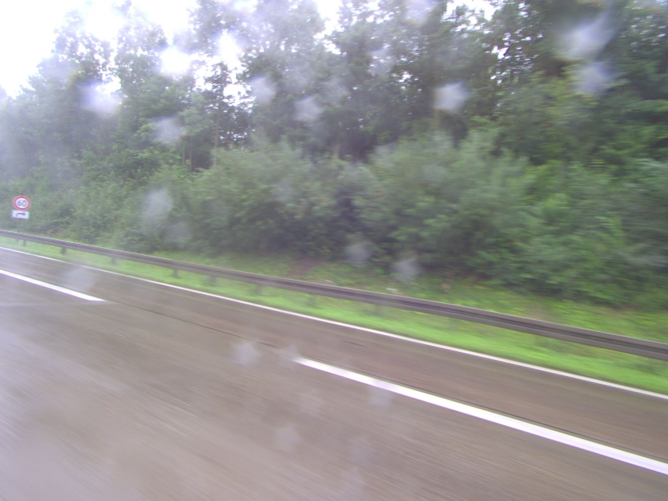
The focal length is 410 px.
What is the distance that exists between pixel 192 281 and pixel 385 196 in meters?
7.63

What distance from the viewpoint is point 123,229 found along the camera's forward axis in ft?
80.1

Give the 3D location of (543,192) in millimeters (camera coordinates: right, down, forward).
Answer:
(7773, -2070, 15154)

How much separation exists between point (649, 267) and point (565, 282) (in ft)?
7.01

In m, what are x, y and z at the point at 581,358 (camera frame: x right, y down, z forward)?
(5.15, 2.16, 8.41)

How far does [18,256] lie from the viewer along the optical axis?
21.5 meters

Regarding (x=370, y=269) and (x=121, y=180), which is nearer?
(x=370, y=269)

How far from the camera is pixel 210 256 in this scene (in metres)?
20.3

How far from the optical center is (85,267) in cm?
1643

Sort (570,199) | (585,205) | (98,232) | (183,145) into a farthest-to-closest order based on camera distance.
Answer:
(183,145)
(98,232)
(570,199)
(585,205)

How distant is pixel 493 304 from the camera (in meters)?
12.8

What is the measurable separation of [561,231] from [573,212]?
124cm

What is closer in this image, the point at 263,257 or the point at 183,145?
the point at 263,257

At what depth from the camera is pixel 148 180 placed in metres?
31.4

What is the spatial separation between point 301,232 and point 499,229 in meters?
7.99

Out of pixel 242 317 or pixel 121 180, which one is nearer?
pixel 242 317

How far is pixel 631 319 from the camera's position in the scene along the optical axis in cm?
1117

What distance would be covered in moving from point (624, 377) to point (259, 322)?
23.5 feet

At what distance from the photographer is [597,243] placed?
42.1 feet

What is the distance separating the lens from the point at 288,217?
1683 cm

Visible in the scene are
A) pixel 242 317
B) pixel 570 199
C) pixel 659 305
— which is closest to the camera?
pixel 242 317

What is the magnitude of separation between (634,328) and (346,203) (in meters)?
11.0

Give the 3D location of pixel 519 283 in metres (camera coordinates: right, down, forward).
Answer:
(5.88, 1.01, 12.93)
